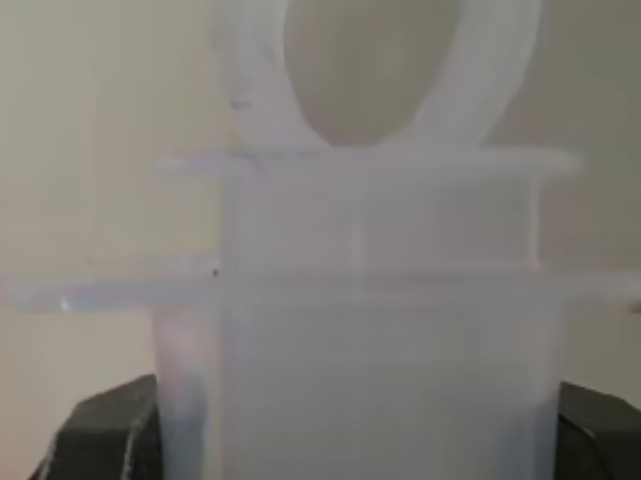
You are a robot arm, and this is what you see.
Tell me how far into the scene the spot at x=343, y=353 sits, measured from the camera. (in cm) Maybe 7.7 centimeters.
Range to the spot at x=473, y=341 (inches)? That's 3.0 inches.
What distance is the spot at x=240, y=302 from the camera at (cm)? About 7.8 centimeters.
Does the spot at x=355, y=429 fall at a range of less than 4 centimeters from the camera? no
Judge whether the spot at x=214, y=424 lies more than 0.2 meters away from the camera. no
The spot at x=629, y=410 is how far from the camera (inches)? The camera is 3.2 inches from the spot at x=629, y=410.
